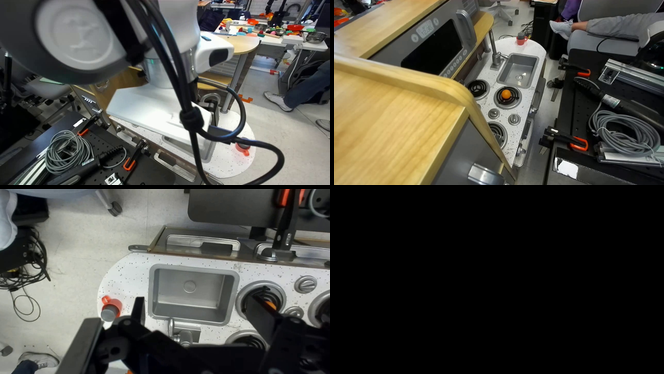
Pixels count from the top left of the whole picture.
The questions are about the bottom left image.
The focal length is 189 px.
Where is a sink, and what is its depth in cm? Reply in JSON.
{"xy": [190, 299], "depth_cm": 63.5}
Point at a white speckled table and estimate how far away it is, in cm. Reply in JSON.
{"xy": [128, 276], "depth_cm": 55.2}
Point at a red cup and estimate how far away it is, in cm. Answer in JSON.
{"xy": [117, 304], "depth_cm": 56.7}
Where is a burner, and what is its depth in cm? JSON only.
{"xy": [260, 284], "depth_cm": 51.7}
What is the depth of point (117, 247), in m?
1.089
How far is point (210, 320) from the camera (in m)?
0.588
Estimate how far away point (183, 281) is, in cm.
61.2
